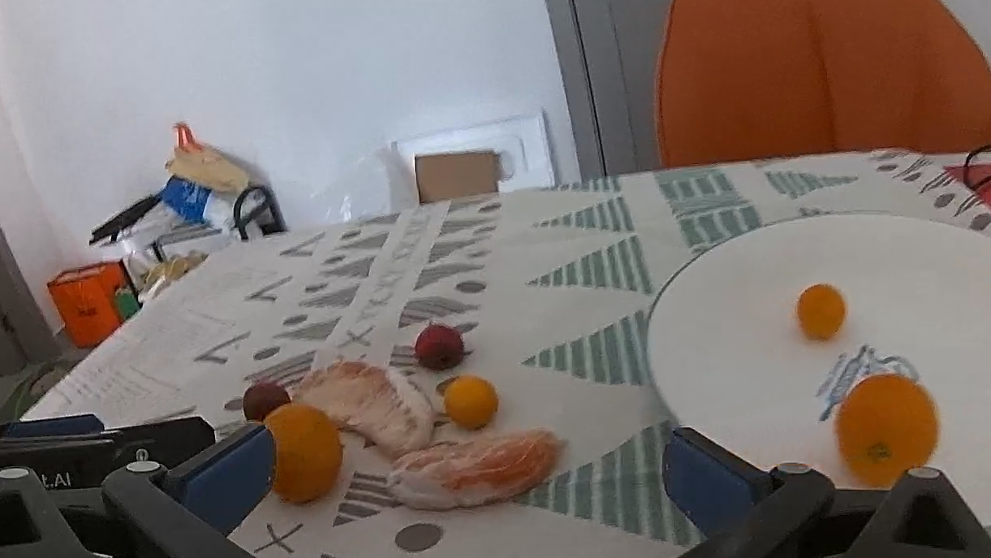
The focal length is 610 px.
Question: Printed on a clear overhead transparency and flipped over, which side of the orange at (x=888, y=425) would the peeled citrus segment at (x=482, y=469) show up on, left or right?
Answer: Right.

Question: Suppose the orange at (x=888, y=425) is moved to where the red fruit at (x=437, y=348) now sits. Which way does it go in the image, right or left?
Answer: Left.

